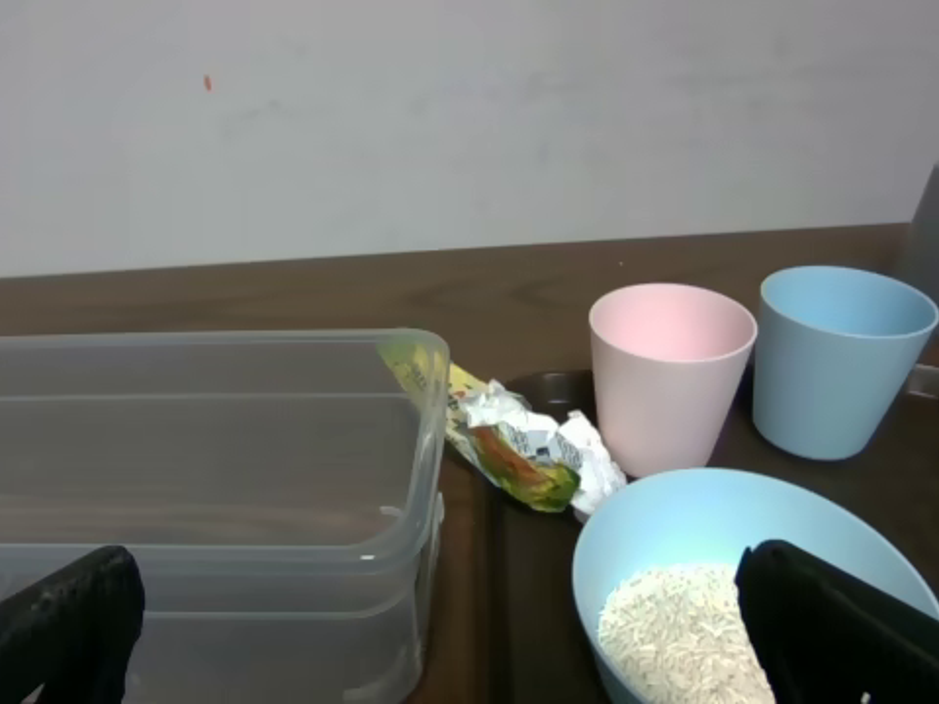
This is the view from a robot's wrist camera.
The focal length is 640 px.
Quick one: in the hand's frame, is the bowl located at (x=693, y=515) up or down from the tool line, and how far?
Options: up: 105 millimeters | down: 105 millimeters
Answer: down: 105 millimeters
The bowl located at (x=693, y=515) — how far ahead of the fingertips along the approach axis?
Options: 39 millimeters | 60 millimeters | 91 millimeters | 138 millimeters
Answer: 138 millimeters
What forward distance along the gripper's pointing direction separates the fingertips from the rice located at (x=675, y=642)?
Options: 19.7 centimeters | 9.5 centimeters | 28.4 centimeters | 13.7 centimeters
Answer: 9.5 centimeters
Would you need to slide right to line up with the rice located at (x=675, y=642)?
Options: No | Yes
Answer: Yes
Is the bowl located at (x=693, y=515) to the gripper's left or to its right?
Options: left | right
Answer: right
